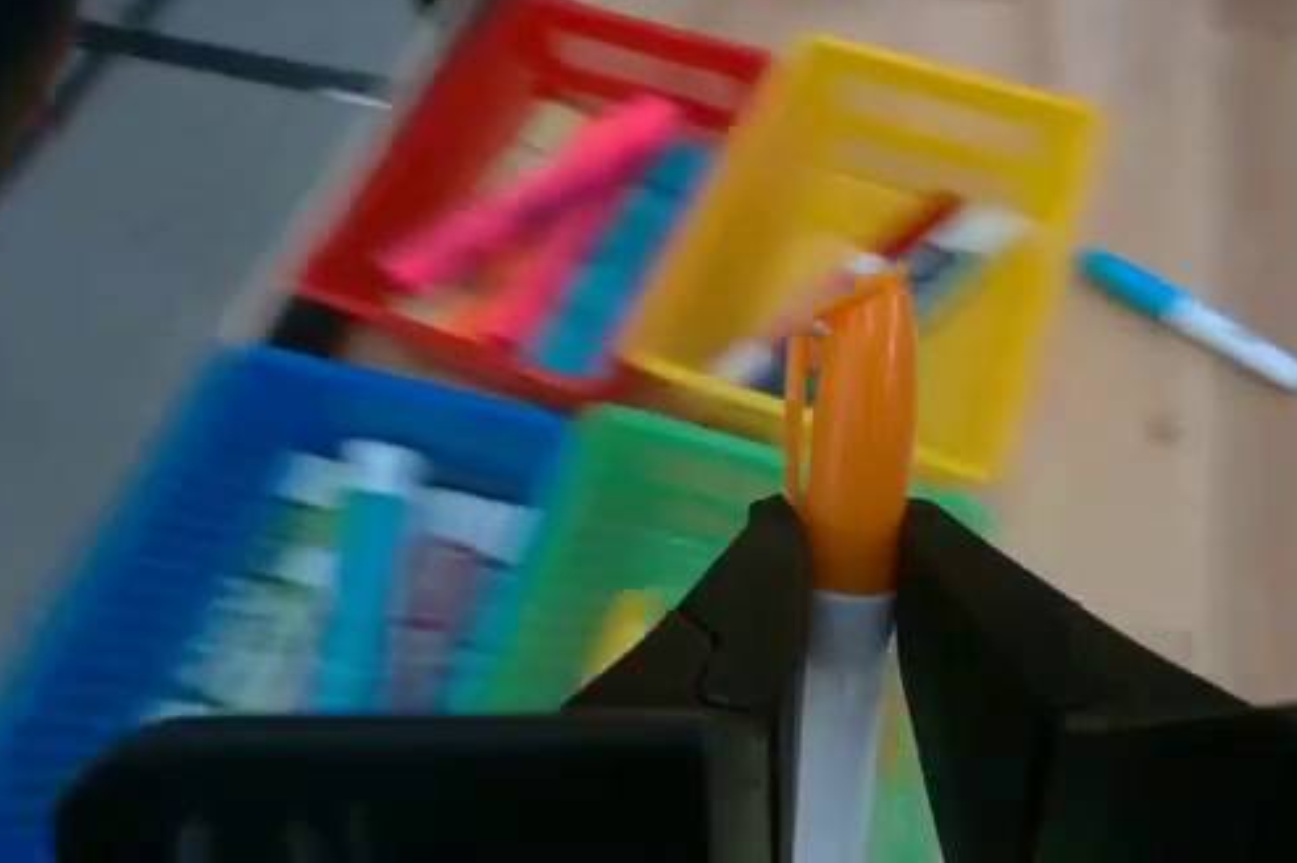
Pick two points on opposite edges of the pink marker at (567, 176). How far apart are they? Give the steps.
Real size ≈ 12.2 cm
Edge pixels: (396, 284), (677, 108)
Apparent size = √((677 − 396)² + (284 − 108)²) = 332 px
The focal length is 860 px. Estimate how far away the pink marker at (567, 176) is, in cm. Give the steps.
Depth = focal length × real size ÷ apparent size = 860 × 12.2 ÷ 332 = 31.6 cm
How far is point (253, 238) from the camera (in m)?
1.271
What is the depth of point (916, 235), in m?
0.329
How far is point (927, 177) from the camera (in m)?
0.340
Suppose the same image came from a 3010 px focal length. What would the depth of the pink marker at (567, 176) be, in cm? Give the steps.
Depth = focal length × real size ÷ apparent size = 3010 × 12.2 ÷ 332 = 110.6 cm
